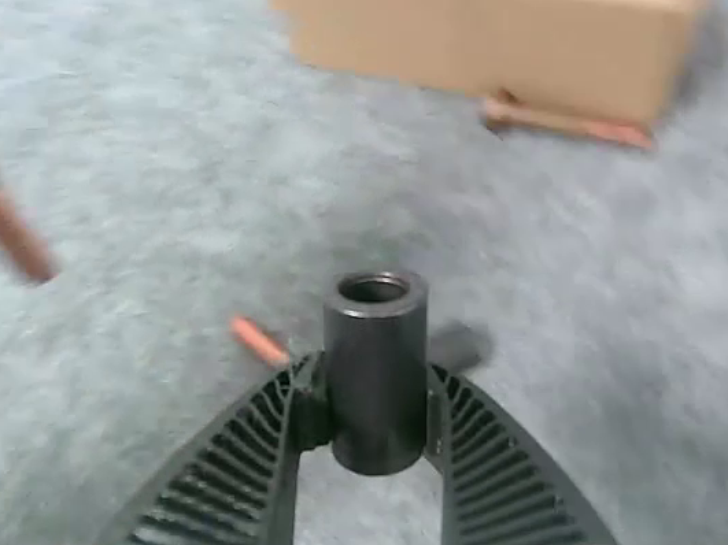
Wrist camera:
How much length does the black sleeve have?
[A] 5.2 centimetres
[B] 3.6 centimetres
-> [B] 3.6 centimetres
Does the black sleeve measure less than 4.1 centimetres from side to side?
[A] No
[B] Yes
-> [B] Yes
